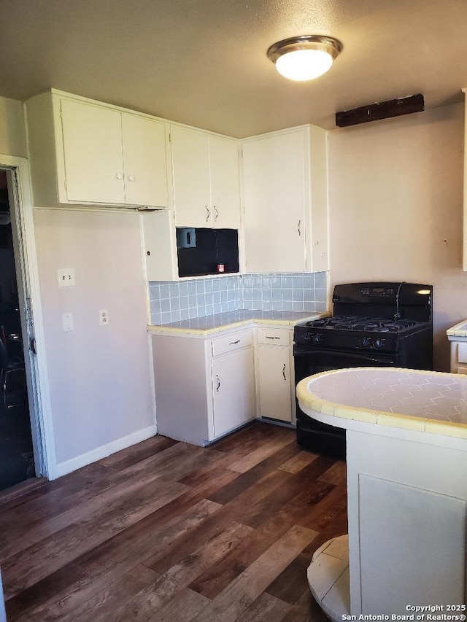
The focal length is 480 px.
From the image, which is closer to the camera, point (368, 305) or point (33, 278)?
point (33, 278)

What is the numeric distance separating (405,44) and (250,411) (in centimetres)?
276

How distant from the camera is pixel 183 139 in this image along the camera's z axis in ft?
11.6

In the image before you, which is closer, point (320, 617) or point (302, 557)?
point (320, 617)

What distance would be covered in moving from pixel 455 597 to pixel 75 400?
252 cm

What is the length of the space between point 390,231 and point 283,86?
1492 millimetres

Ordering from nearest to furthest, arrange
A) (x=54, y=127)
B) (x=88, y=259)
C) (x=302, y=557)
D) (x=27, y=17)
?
1. (x=27, y=17)
2. (x=302, y=557)
3. (x=54, y=127)
4. (x=88, y=259)

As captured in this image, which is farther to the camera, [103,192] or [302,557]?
[103,192]

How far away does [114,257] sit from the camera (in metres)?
3.50

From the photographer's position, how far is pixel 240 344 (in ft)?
12.4

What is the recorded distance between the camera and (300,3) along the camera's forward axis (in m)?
1.86

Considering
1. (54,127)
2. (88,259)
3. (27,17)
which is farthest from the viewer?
(88,259)

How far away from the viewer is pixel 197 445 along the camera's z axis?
3.62m

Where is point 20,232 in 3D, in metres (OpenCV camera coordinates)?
(-1.31, -0.48, 2.97)

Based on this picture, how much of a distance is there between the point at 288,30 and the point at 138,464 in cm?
275

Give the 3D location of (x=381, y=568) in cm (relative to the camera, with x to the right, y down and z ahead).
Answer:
(51, 88, 164)

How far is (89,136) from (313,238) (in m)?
1.85

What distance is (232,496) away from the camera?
286 cm

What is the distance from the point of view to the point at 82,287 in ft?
10.8

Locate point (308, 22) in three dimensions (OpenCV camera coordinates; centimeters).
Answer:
(31, -121, 202)

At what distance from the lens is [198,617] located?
1.92 m

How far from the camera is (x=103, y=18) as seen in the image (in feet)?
6.27

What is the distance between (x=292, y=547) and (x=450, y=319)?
2036 millimetres
